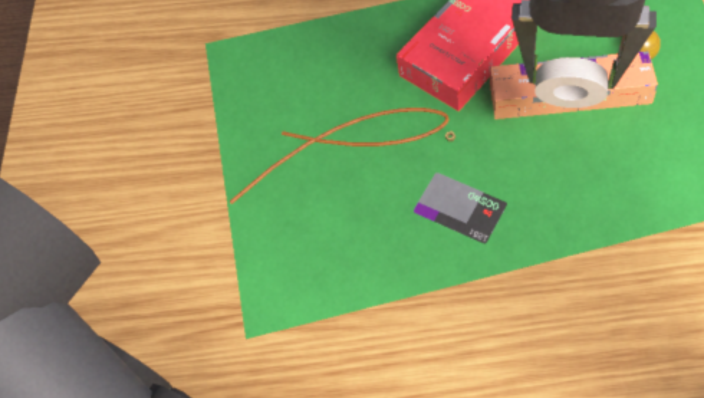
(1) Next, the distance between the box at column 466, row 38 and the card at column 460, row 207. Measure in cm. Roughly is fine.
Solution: 20 centimeters.
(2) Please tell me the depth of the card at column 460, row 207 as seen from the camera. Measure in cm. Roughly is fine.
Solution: 89 centimeters.
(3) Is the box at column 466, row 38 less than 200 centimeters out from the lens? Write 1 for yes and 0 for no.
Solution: 1
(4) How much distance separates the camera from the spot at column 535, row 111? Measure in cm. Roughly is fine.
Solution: 93 centimeters.
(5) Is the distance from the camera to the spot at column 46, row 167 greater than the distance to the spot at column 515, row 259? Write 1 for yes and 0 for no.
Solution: 1
